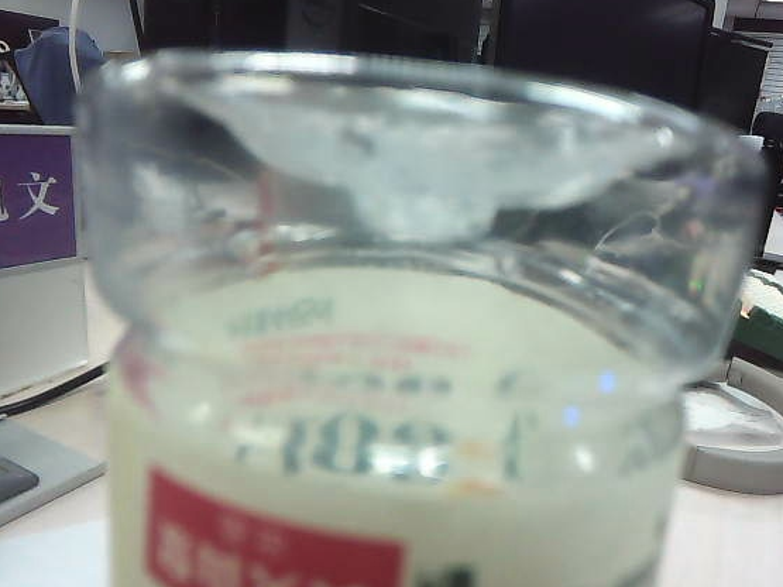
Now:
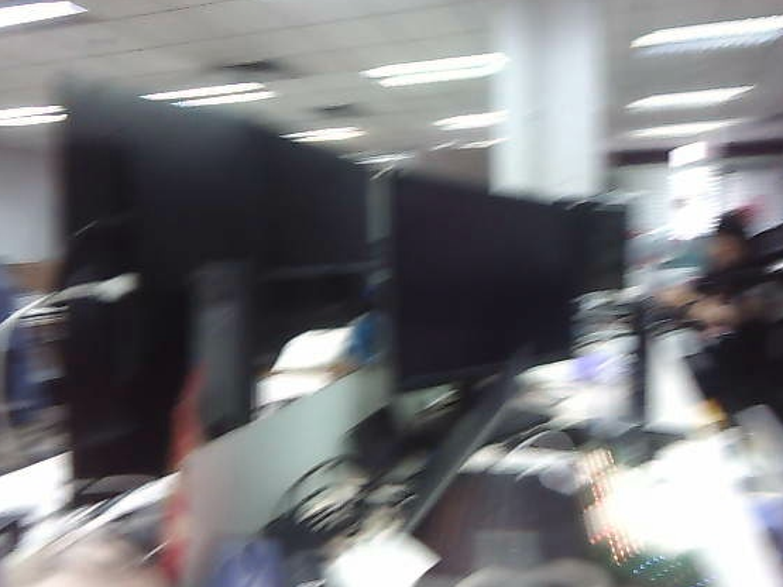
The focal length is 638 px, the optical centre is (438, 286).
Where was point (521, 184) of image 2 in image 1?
hidden
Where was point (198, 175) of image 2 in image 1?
out of view
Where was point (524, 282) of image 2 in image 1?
[646, 80]
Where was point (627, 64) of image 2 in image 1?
out of view
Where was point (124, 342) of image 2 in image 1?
[212, 31]
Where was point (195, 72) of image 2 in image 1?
out of view
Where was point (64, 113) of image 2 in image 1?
out of view
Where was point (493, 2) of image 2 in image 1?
out of view
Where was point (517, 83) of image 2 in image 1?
out of view
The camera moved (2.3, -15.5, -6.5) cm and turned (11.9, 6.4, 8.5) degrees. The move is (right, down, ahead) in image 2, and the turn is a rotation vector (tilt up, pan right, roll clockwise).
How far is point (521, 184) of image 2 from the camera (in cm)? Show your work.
In image 1: hidden, so can't triangulate
Depth ≈ 352.3 cm
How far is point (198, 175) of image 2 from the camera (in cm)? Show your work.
In image 1: out of view, so can't triangulate
Depth ≈ 84.6 cm
